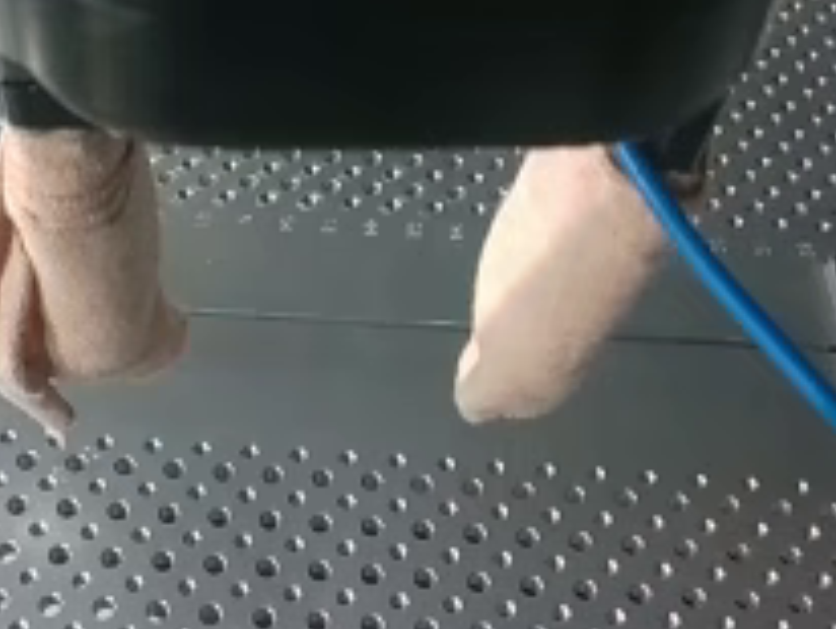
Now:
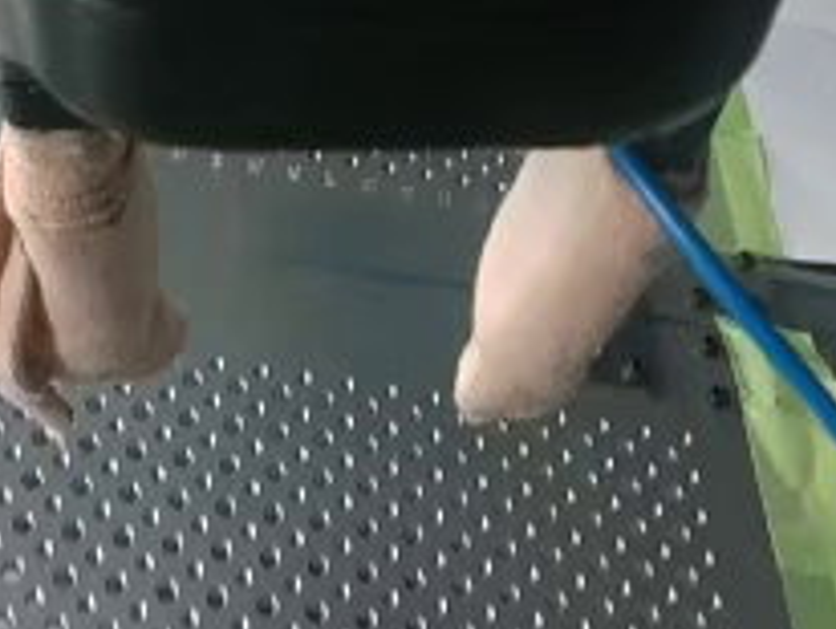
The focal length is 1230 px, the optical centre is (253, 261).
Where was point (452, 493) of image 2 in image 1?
[791, 595]
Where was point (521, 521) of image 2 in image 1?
out of view
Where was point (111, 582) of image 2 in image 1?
out of view
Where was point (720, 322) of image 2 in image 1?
out of view
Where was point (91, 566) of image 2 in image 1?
out of view
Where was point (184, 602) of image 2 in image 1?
out of view
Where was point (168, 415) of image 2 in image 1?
[453, 533]
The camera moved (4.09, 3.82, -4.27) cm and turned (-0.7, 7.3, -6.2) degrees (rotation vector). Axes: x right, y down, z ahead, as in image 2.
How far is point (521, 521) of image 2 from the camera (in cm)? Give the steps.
In image 1: out of view, so can't triangulate
Depth: about 52.8 cm
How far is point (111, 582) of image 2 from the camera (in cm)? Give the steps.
In image 1: out of view, so can't triangulate
Depth: about 48.3 cm
